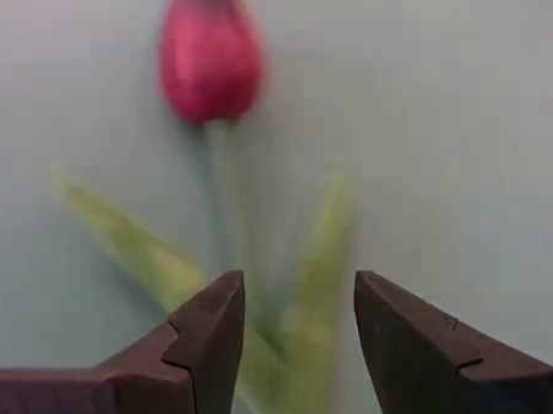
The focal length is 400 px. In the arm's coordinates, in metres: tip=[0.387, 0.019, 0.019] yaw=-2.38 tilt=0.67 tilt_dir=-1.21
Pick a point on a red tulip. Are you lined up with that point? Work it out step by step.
Red tulip: at (210, 43)
Where the gripper would land if it went straight down: (275, 297)
Error right in the picture ≈ -0.030 m
Error up in the picture ≈ 0.069 m
Picture right, in the arm's axes = (cos(yaw), sin(yaw)) = (cos(-2.38), sin(-2.38)) = (-0.724, -0.690)
Picture up, in the arm's axes = (-sin(yaw), cos(yaw)) = (0.690, -0.724)
Move = error right × picture right + error up × picture up = -0.030 × (-0.724, -0.690) + 0.069 × (0.690, -0.724) = (0.069, -0.029) m
New position = tip + move = (0.387, 0.019) + (0.069, -0.029) = (0.456, -0.010) m
Length of the move = √(0.069² + (-0.029)²) = 0.075 m
Lined up (within 0.02 m)? 0.075 ≥ 0.02, so no
